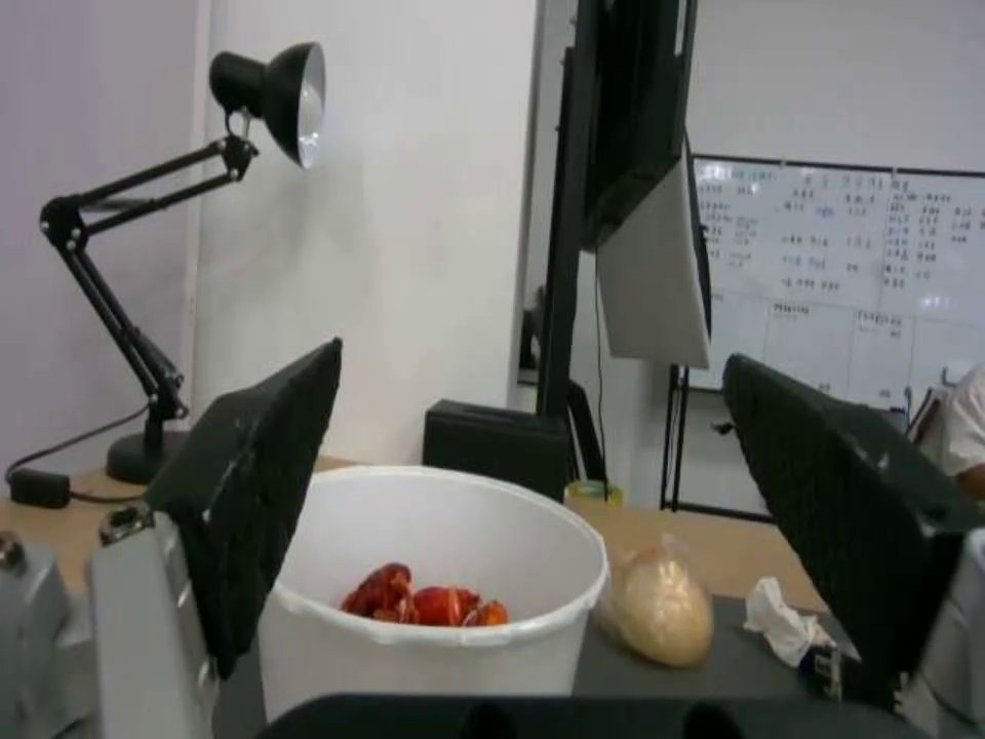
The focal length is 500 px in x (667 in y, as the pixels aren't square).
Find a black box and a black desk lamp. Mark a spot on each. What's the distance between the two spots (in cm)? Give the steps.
Black box: pixel (517, 448), depth ≈ 68.1 cm
Black desk lamp: pixel (282, 90), depth ≈ 62.2 cm
Difference across the image ≈ 45.3 cm
Depth difference = 68.1 - 62.2 = 5.9 cm
Distance = √(difference across the image² + depth difference²) = √(45.3² + 5.9²) = 45.7 cm
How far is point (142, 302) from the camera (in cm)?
80.3
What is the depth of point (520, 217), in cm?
80.1
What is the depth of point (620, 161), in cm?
82.1
